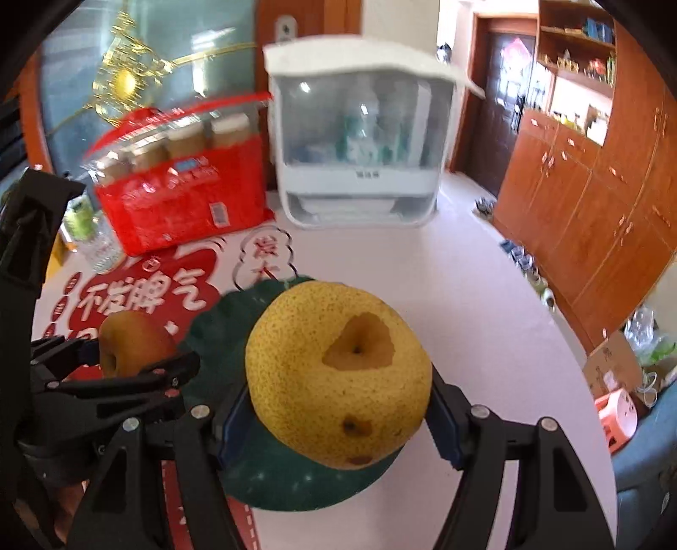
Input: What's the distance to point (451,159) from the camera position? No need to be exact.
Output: 99 inches
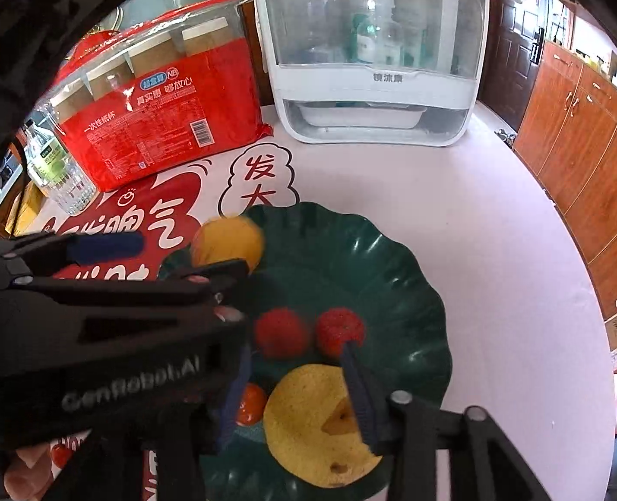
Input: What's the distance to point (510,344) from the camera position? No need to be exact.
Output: 7 inches
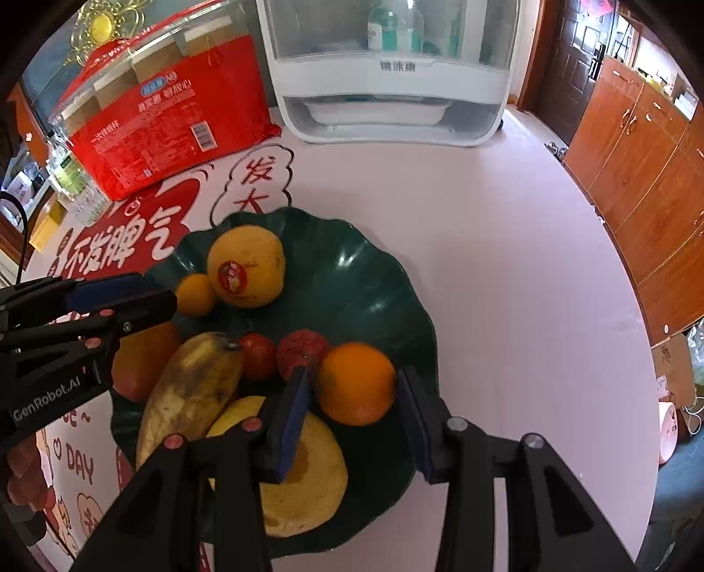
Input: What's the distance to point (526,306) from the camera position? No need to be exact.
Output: 7 inches
